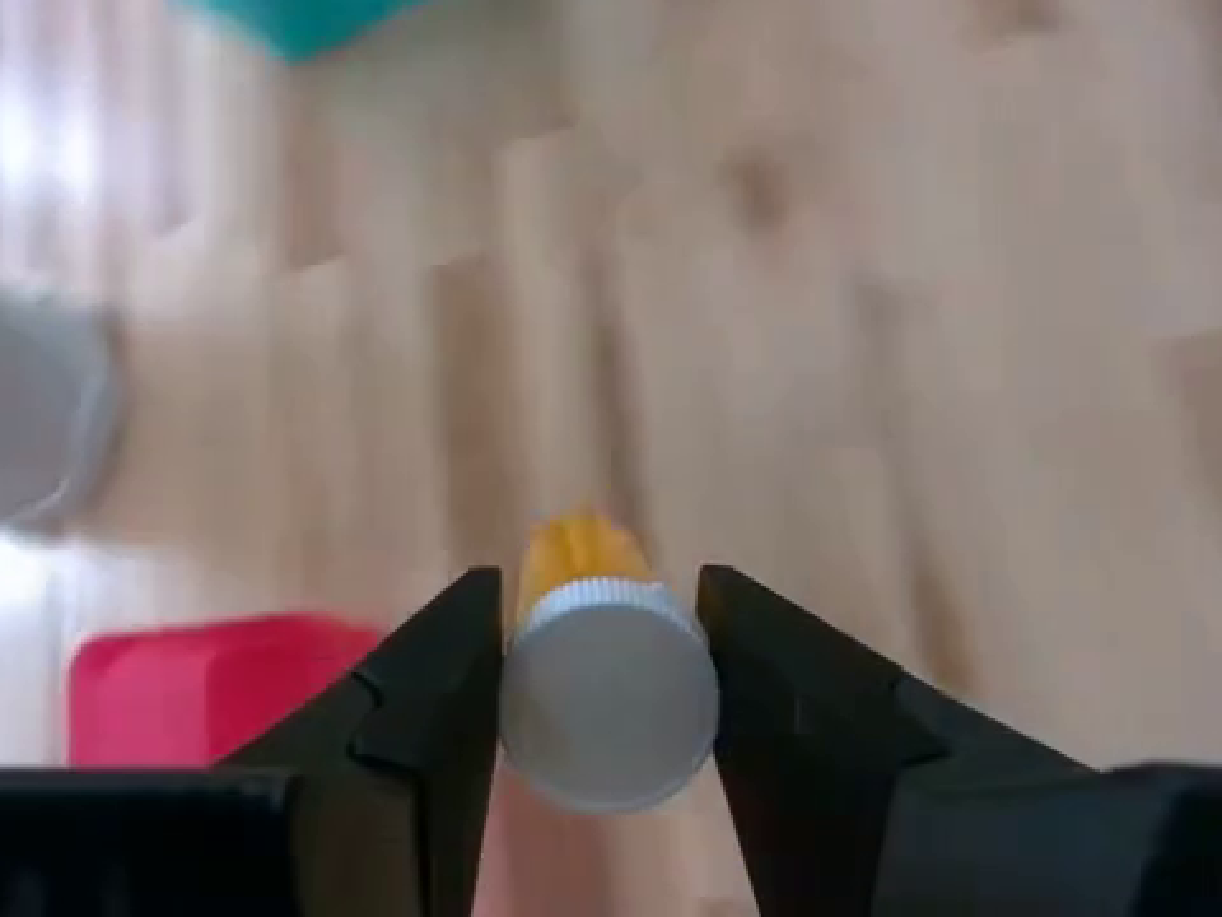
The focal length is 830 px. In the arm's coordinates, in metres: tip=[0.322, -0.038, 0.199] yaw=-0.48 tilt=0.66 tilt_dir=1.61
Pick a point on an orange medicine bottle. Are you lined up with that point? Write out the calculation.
Orange medicine bottle: pixel (604, 694)
Spot straight below the gripper: (611, 609)
Offset right in the picture ≈ 0.004 m
Offset up in the picture ≈ -0.010 m
Picture right, in the arm's axes = (cos(yaw), sin(yaw)) = (cos(-0.48), sin(-0.48)) = (0.887, -0.462)
Picture up, in the arm's axes = (-sin(yaw), cos(yaw)) = (0.462, 0.887)
Move = offset right × picture right + offset up × picture up = 0.004 × (0.887, -0.462) + (-0.010) × (0.462, 0.887) = (-0.001, -0.011) m
Goal = tip + move = (0.322, -0.038) + (-0.001, -0.011) = (0.321, -0.049) m
Length of the move = √((-0.001)² + (-0.011)²) = 0.011 m
Lined up (within 0.02 m)? 0.011 < 0.02, so yes
